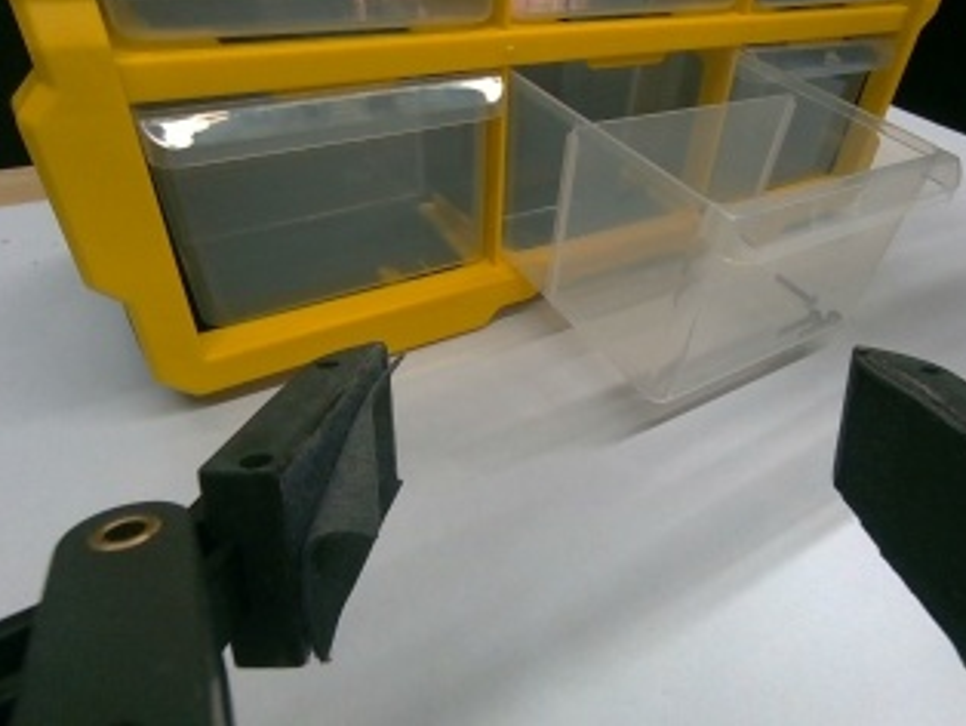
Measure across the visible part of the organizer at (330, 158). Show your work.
Real size: about 26.1 cm
Edges: (50, 193), (918, 193)
Size in pixels = 918 - 50 = 868 px
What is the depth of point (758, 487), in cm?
24.0
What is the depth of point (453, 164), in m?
0.256
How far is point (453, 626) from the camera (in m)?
0.188
